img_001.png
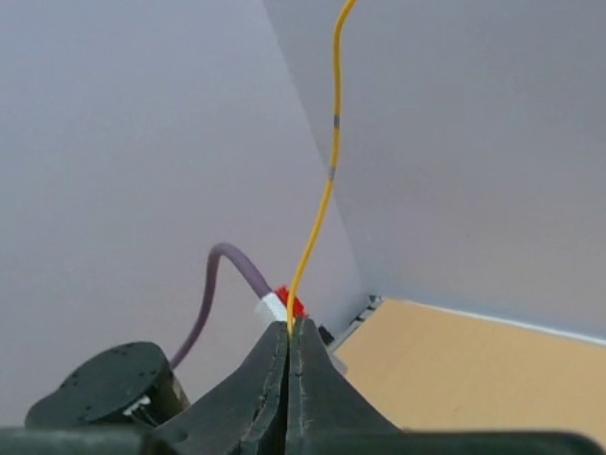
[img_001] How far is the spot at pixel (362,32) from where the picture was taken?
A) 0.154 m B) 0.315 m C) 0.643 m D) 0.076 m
C)
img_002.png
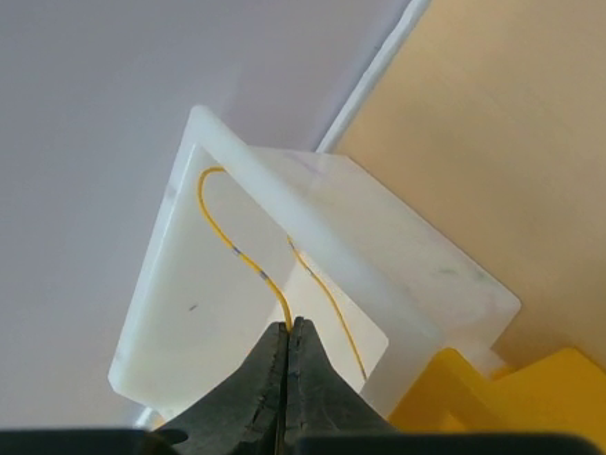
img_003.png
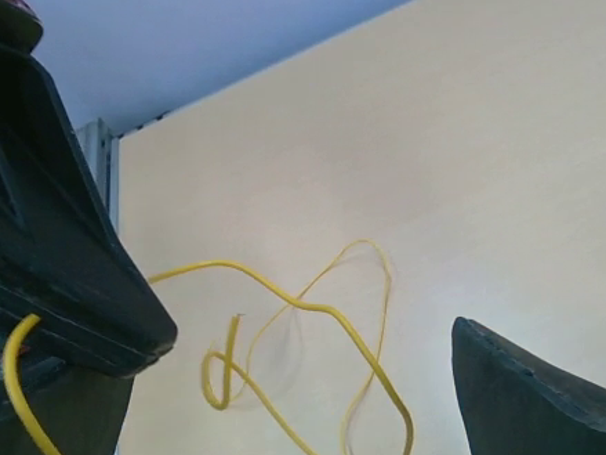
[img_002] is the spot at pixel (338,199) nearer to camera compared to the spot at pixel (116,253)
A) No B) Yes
B)
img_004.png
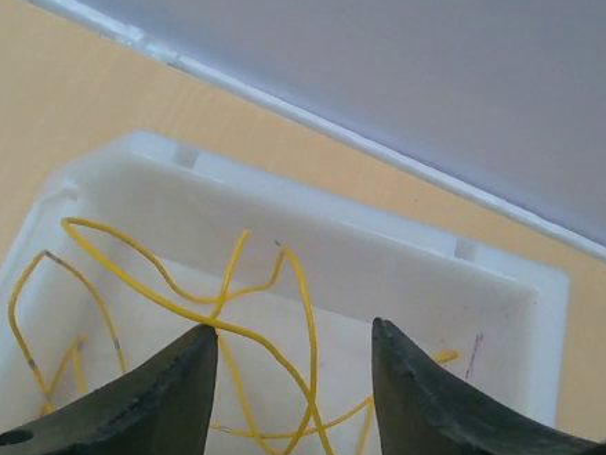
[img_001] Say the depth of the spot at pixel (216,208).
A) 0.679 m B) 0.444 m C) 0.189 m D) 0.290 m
A)
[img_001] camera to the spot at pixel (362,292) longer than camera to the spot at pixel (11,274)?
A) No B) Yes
B)
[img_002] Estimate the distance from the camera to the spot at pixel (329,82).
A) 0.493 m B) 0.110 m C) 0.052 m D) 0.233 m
D)
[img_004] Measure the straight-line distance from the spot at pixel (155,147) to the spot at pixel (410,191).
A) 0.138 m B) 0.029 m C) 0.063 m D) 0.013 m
A)
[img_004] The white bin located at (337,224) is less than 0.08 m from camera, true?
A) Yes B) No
B)
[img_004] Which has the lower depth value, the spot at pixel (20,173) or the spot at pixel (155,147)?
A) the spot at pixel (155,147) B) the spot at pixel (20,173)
A)
